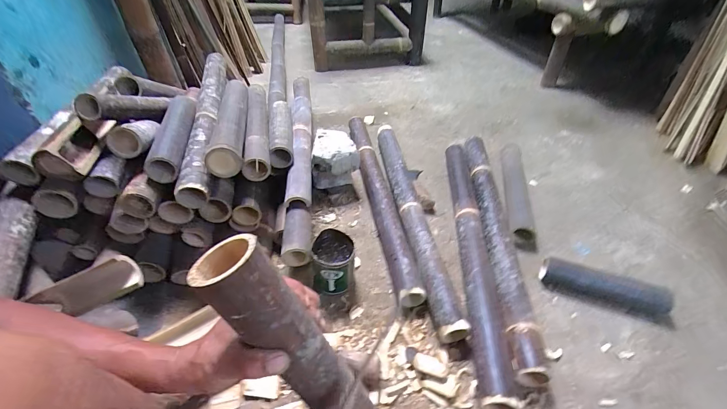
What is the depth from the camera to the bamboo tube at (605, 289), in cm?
73.1
